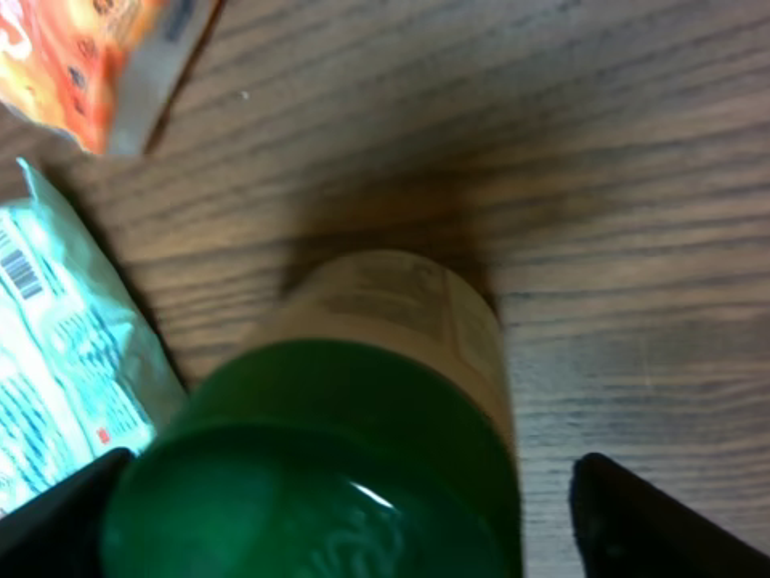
1. Which way would a fan aimed from the green-lidded jar located at x=328, y=471 at the teal packet located at x=10, y=337 push the air, right or left as seen by the camera?
Left
2. If I crop a thin strip at a time from the left side, which of the green-lidded jar located at x=328, y=471 or the teal packet located at x=10, y=337 stays in the picture longer?
The green-lidded jar
